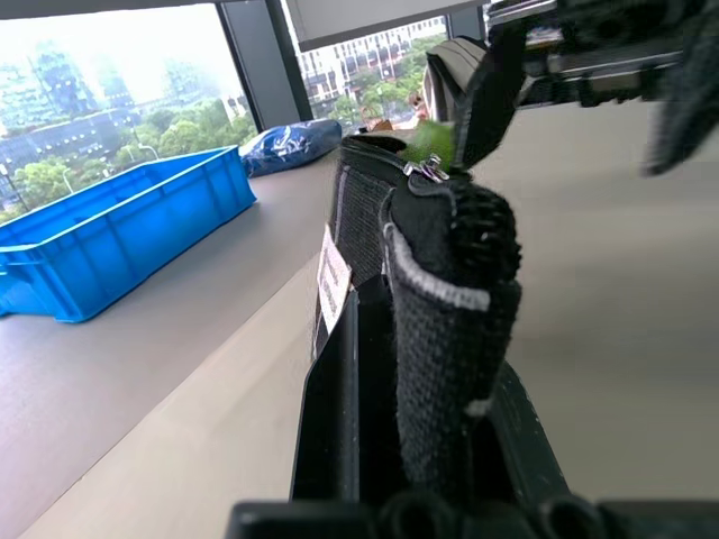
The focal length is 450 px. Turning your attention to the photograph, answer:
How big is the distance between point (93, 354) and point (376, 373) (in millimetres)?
355

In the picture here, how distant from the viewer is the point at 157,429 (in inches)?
9.01

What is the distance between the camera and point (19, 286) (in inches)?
17.35

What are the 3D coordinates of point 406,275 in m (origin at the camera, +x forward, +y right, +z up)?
(0.065, 0.007, -0.001)

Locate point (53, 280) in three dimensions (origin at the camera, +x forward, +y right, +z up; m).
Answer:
(0.405, -0.280, -0.011)

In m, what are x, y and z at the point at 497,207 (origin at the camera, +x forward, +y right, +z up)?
(0.064, 0.020, 0.009)

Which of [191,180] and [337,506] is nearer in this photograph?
[337,506]

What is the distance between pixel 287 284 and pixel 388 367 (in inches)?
11.56

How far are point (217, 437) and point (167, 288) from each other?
0.880 ft

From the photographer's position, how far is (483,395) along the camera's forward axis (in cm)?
6.2

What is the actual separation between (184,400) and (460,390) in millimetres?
222

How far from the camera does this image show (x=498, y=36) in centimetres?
17.7

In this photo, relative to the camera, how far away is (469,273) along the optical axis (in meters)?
0.061

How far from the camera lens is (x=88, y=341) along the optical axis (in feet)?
1.237

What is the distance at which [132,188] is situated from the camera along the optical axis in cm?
66.8

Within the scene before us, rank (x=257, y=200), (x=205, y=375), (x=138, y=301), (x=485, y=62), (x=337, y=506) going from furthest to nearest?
(x=257, y=200) → (x=138, y=301) → (x=205, y=375) → (x=485, y=62) → (x=337, y=506)

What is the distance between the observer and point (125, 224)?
0.454m

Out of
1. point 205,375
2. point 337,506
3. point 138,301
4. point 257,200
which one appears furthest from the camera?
point 257,200

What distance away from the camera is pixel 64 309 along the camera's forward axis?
1.368 ft

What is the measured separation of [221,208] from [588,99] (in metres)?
0.463

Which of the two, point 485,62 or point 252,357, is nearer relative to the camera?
point 485,62

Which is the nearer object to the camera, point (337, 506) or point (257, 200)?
point (337, 506)

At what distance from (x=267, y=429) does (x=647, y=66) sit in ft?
0.690
